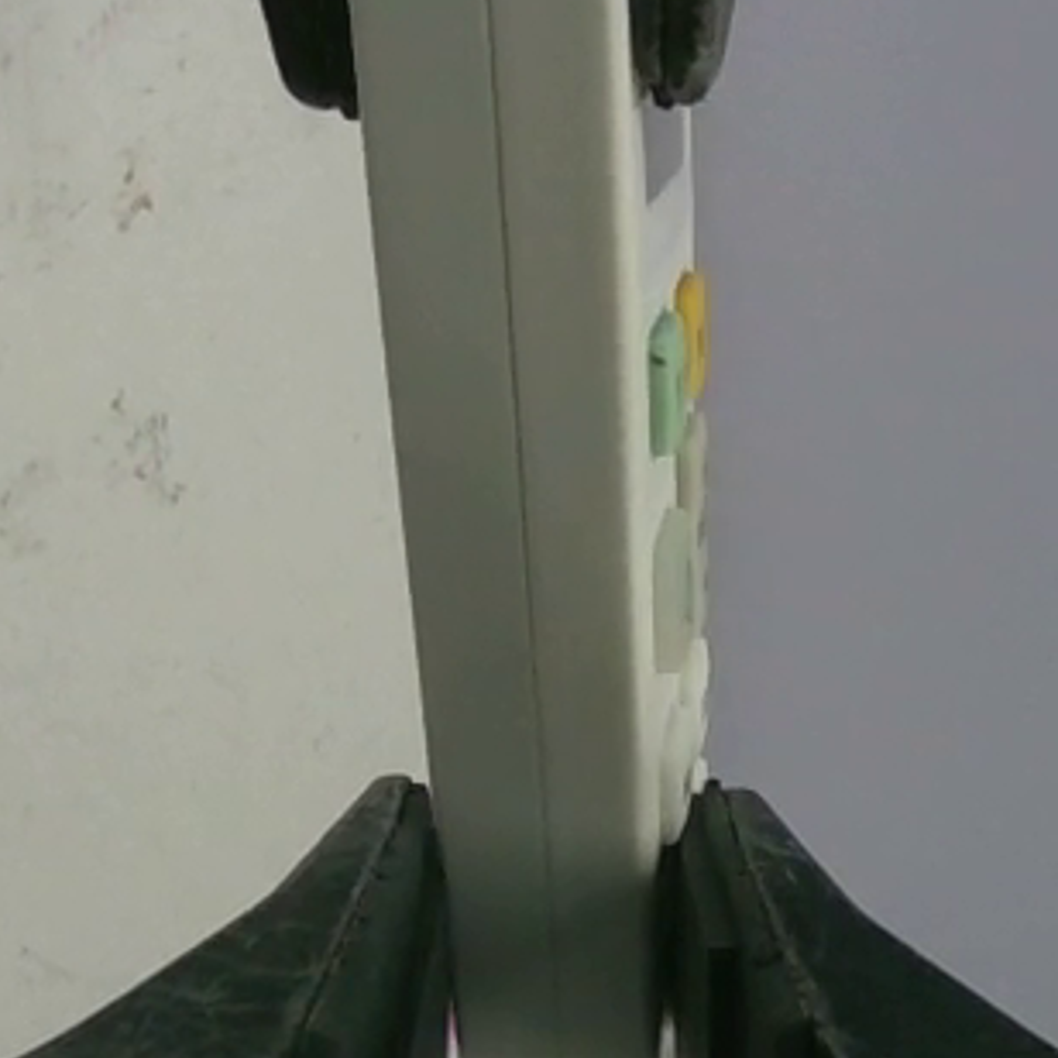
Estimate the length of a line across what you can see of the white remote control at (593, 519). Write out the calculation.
Physical span ≈ 2.4 cm
Opposite edges: (407, 539), (697, 509)
Span in the image = sqrt((697 - 407)^2 + (539 - 509)^2) = 292 px
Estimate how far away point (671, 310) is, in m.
0.115
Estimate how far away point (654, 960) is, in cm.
13.1
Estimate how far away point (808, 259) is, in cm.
72.3
